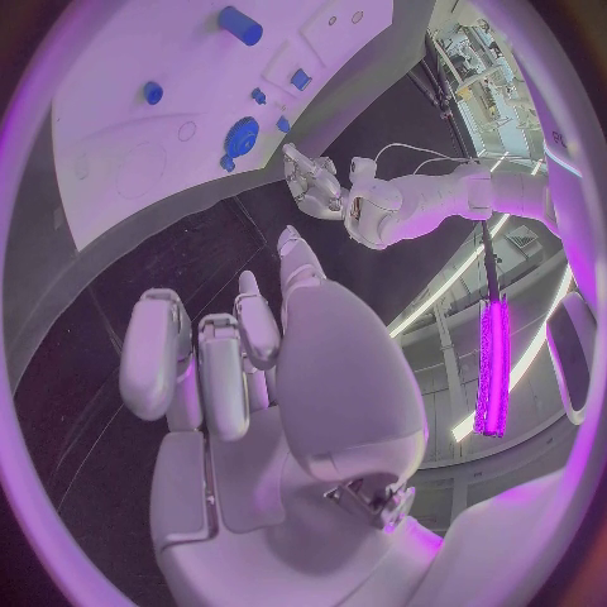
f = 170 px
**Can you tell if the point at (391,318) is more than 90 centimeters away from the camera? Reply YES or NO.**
YES

